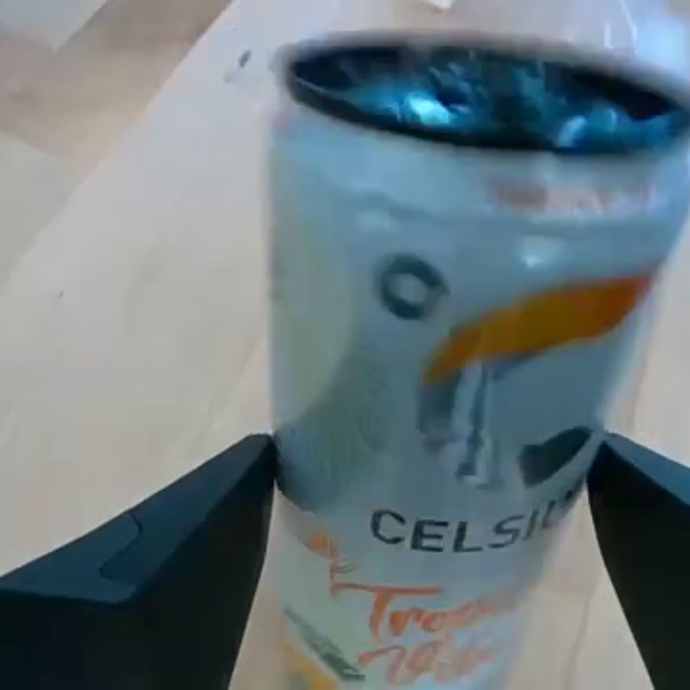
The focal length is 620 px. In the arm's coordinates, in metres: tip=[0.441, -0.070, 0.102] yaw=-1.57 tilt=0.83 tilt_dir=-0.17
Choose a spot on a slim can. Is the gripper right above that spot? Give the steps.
Slim can: at (480, 175)
Spot straight below the gripper: (421, 459)
Gap right in the image: about -0.005 m (measured parallel to the ground, though from here the point appears right of the landing spot)
Gap up in the image: about 0.019 m
Image right, in the arm's axes = (cos(yaw), sin(yaw)) = (cos(-1.57), sin(-1.57)) = (0.001, -1.000)
Image up, in the arm's axes = (-sin(yaw), cos(yaw)) = (1.000, 0.001)
Move = gap right * image right + gap up * image up = -0.005 * (0.001, -1.000) + 0.019 * (1.000, 0.001) = (0.019, 0.005) m
Target = tip + move = (0.441, -0.070) + (0.019, 0.005) = (0.460, -0.065) m
Length of the move = sqrt(0.019^2 + 0.005^2) = 0.01965 m
Lined up (within 0.02 m)? 0.01965 < 0.02, so yes
